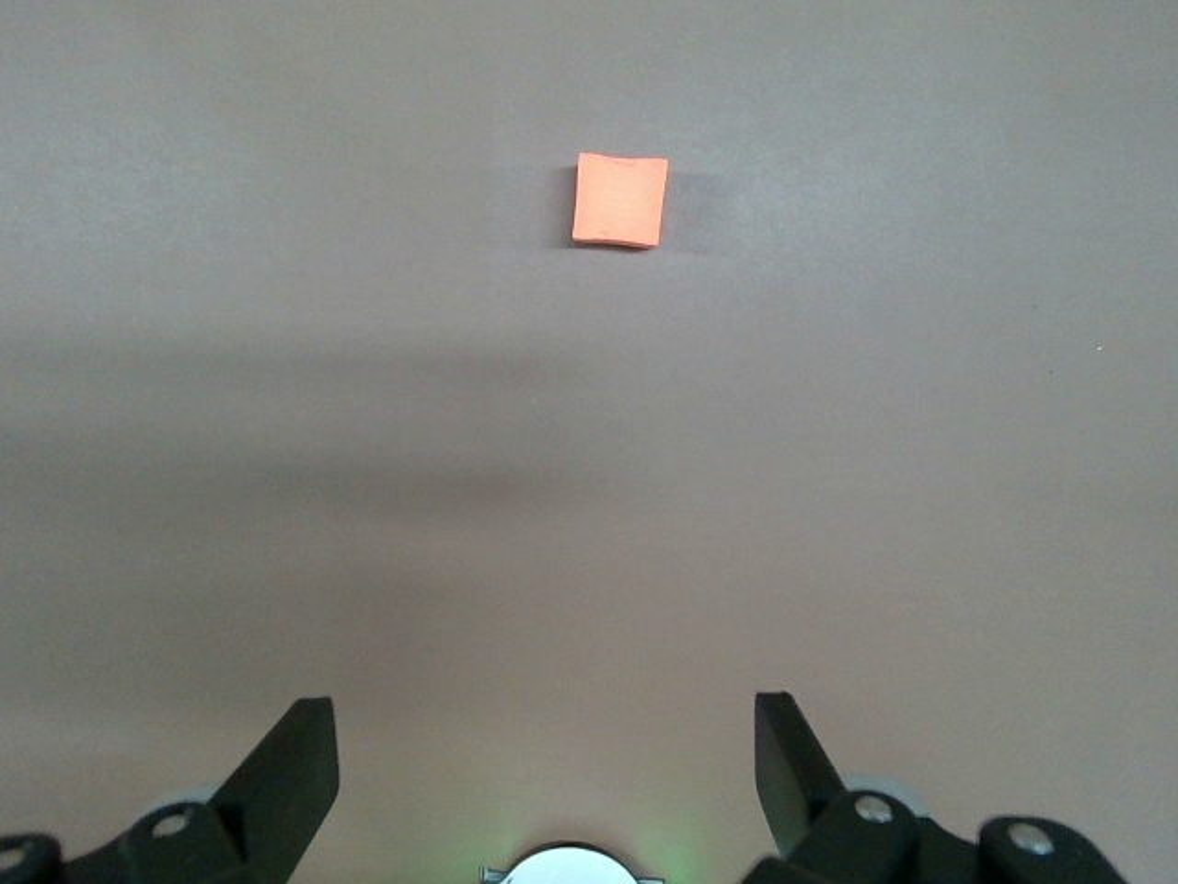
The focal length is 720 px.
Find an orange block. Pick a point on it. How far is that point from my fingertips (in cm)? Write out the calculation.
Where the fingertips would meet: at (546, 704), depth ~ 16.4 cm
Orange block: at (621, 197), depth ~ 51.6 cm
Forward = object depth - fingertip depth = 51.6 - 16.4 = 35.2 cm
Right of the fingertips ~ 3.1 cm
Down from the fingertips ~ -23.9 cm
Distance = sqrt(forward**2 + right**2 + down**2) = sqrt(35.2**2 + 3.1**2 + (-23.9)**2) = 42.7 cm
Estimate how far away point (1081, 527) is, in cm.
61.1
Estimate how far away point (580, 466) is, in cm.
61.3
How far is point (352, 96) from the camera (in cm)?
54.4
